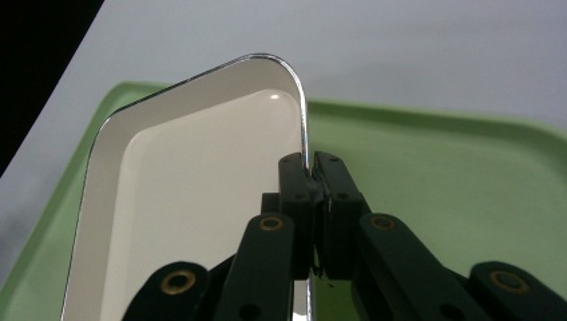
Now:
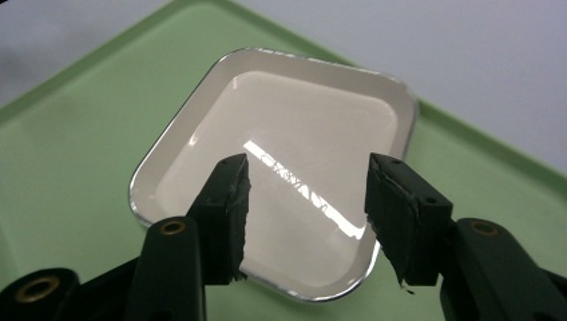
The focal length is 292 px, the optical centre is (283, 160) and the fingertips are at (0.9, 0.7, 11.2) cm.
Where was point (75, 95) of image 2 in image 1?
[55, 238]
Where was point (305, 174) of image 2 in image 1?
[233, 229]
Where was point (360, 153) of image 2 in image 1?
[271, 165]
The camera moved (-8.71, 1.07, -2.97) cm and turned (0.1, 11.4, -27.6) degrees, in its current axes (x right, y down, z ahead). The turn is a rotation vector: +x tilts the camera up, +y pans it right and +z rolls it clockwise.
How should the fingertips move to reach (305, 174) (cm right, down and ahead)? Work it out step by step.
Same point in image 1: (233, 229)
Lens distortion: small
With the camera's turn undone = (233, 229) rotated by (-0.1, -11.4, 27.6) degrees = (143, 187)
Parallax in x = 143 − 305 = -162 px
Pixels from centre = 143 − 283 = -140 px
Depth = (focal length × move right − pixels from centre × move ahead) ÷ parallax = (292 × (-8.71) − (-140) × (-2.97)) ÷ (-162) = (-2543.32 − 415.8) ÷ (-162) = -2959.12 ÷ (-162) = 18.3 cm
Right of the camera = (x − centre x) × depth ÷ focal length = (305 − 283) × 18.3 ÷ 292 = 1.4 cm
Down from the camera = (y − centre y) × depth ÷ focal length = (174 − 160) × 18.3 ÷ 292 = 0.9 cm
From the fingertips = (right, down, depth) − fingertips = (1.4, 0.9, 18.3) − (0.9, 0.7, 11.2) = (0.5, 0.2, 7.1) cm
Between the fingers? no
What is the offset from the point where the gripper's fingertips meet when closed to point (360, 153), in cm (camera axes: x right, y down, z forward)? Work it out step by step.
Same point in image 1: (271, 165)
Lens distortion: small
With the camera's turn undone = (271, 165) rotated by (-0.1, -11.4, 27.6) degrees = (213, 145)
Parallax in x = 213 − 360 = -147 px
Pixels from centre = 213 − 283 = -70 px
Depth = (focal length × move right − pixels from centre × move ahead) ÷ parallax = (292 × (-8.71) − (-70) × (-2.97)) ÷ (-147) = (-2543.32 − 207.9) ÷ (-147) = -2751.22 ÷ (-147) = 18.7 cm
Right of the camera = (x − centre x) × depth ÷ focal length = (360 − 283) × 18.7 ÷ 292 = 4.9 cm
Down from the camera = (y − centre y) × depth ÷ focal length = (153 − 160) × 18.7 ÷ 292 = -0.4 cm
From the fingertips = (right, down, depth) − fingertips = (4.9, -0.4, 18.7) − (0.9, 0.7, 11.2) = (4.0, -1.1, 7.5) cm
Between the fingers? no
